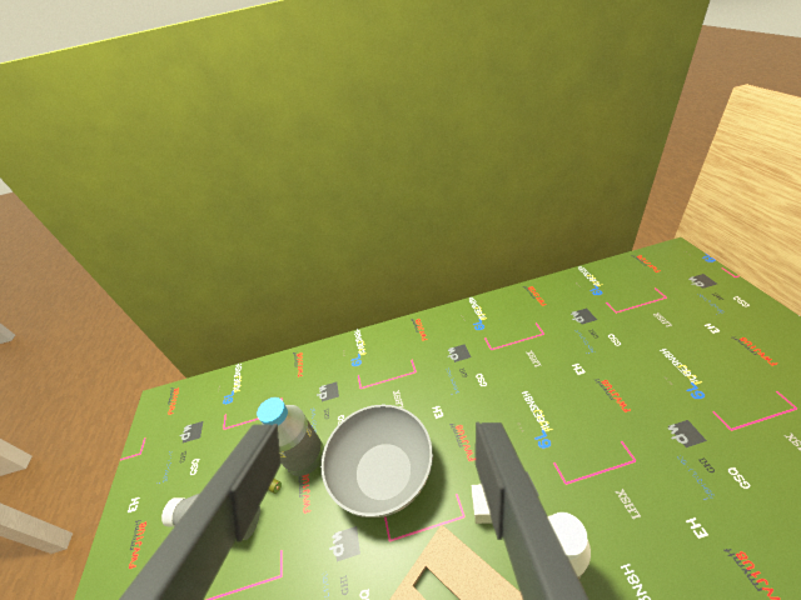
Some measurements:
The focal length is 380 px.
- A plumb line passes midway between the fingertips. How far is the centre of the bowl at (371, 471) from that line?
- 15.4 centimetres
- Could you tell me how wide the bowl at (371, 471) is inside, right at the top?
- 12.4 centimetres
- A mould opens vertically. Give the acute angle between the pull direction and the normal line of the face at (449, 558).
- 0 deg
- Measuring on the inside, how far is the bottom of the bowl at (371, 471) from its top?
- 4.5 centimetres
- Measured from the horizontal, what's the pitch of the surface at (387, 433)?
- 46 deg
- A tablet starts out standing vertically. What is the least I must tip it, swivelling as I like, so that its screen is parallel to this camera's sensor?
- 42 deg
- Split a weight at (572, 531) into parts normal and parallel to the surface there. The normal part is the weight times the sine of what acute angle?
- 90 deg
